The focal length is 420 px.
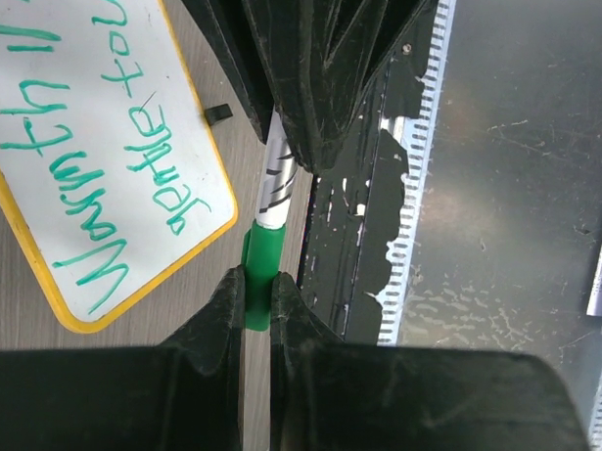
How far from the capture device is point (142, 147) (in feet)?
0.953

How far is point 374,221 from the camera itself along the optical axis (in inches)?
18.52

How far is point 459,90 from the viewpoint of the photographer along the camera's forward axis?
1.603 ft

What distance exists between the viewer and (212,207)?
356 millimetres

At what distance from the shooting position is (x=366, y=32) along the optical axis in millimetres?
103

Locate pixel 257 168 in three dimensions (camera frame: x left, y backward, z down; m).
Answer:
(0.044, -0.421, -0.057)

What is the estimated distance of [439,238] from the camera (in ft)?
1.648

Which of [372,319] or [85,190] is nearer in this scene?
[85,190]

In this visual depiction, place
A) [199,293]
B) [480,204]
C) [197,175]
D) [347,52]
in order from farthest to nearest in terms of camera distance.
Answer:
[480,204] > [199,293] > [197,175] > [347,52]

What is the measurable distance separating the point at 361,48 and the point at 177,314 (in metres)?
0.359

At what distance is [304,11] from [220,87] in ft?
1.130

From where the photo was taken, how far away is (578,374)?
60.9cm

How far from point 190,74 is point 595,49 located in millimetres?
497

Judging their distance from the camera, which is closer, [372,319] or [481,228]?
[372,319]

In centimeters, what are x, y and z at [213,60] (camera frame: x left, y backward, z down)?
(8.3, -39.3, -15.6)

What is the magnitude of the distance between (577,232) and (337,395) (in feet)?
2.124

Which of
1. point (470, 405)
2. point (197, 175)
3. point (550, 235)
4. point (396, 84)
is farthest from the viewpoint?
point (550, 235)

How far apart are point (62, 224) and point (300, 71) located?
0.604ft

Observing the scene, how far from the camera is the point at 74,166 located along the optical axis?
0.763 feet

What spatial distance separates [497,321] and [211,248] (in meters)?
0.370

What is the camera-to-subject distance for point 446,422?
0.031 m

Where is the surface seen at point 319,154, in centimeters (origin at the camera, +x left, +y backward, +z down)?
(-0.5, -11.7, -2.0)

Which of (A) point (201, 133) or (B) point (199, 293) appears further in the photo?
(B) point (199, 293)
